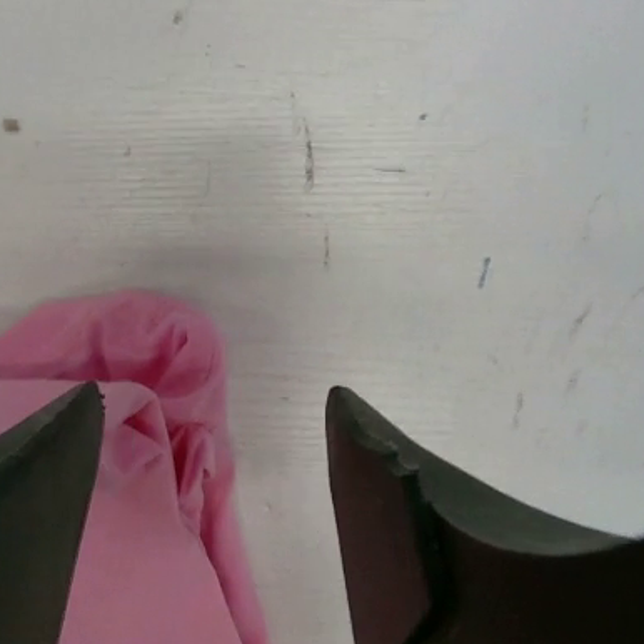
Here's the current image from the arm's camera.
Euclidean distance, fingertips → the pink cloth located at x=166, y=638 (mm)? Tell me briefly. It's 184mm.
